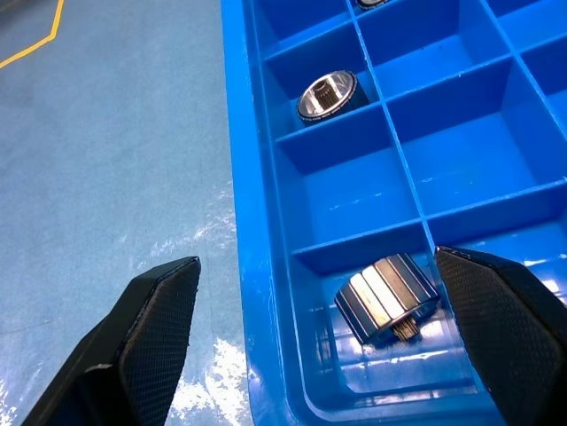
- What's the small shiny ribbed metal roller at <388, 296>'s width?
- about 0.032 metres
- Out of the small shiny ribbed metal roller at <388, 296> and the bright blue gridded plastic tray, which one is the farther away?
- the bright blue gridded plastic tray
